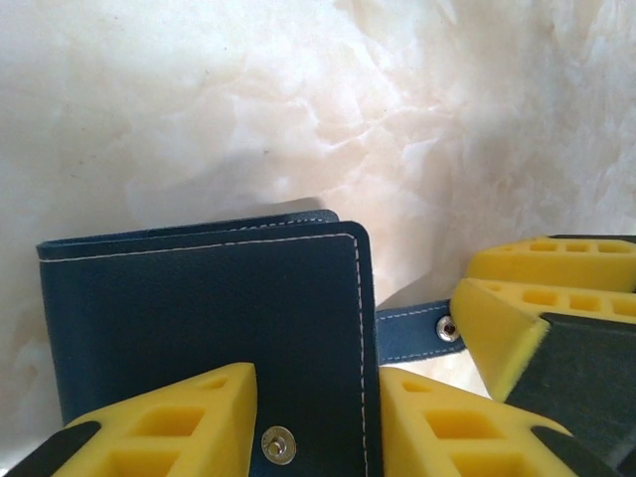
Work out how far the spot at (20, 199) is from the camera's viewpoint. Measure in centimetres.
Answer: About 8.4 cm from the camera.
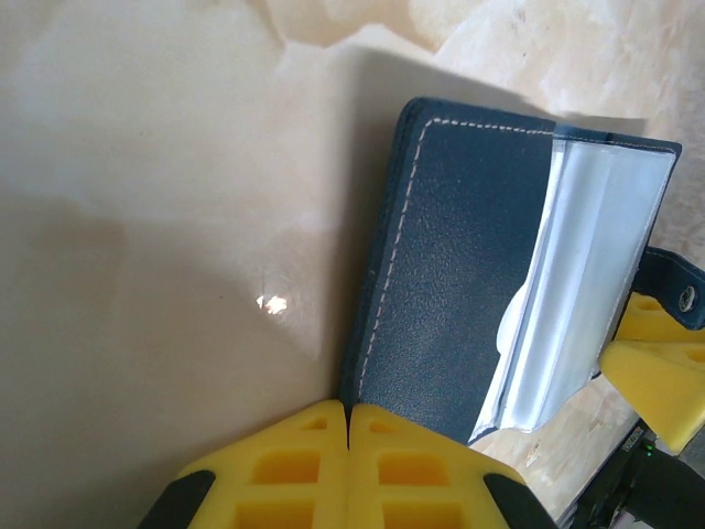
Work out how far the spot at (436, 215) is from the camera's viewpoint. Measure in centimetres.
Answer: About 8.3 cm from the camera.
